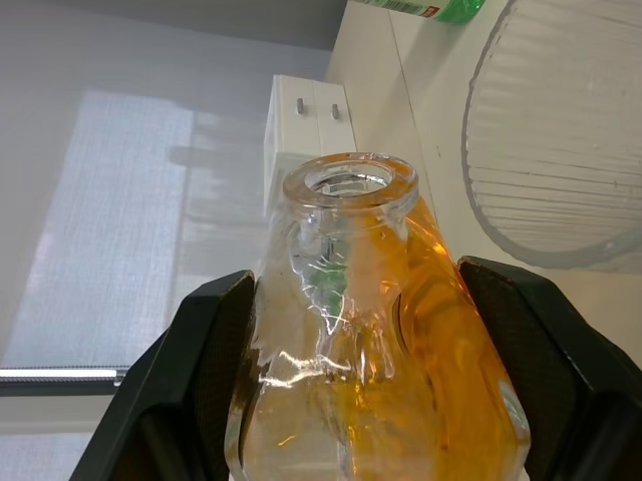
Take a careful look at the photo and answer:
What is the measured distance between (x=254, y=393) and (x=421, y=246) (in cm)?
4.9

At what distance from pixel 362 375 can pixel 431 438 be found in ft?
0.05

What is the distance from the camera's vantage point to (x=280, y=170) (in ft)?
1.62

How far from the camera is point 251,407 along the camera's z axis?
0.233ft

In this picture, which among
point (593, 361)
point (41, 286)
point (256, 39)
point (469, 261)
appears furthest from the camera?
point (256, 39)

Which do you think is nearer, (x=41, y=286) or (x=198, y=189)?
(x=41, y=286)

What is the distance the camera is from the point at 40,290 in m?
0.63

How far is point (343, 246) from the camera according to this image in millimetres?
89

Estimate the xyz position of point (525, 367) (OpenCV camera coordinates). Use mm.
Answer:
(37, 23, 69)

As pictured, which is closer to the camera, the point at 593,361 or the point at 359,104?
the point at 593,361

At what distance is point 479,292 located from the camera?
8.9 cm

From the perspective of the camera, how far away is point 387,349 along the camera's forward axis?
0.245 ft

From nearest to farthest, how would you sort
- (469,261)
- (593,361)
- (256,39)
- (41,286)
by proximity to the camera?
(593,361) → (469,261) → (41,286) → (256,39)

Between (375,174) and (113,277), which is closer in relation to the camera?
(375,174)

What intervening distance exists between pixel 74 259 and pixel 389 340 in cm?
72.7

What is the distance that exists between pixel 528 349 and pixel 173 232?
763mm

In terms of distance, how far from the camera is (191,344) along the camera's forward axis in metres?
0.07

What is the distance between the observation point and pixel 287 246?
0.10 m

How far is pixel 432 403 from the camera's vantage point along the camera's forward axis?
6.9 cm

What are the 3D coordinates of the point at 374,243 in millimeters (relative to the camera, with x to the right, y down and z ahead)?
(13, 1, 89)

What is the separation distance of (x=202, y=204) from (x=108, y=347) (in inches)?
12.32

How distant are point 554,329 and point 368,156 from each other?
2.80 inches

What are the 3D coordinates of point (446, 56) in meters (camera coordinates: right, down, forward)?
(0.100, -0.142, 0.303)
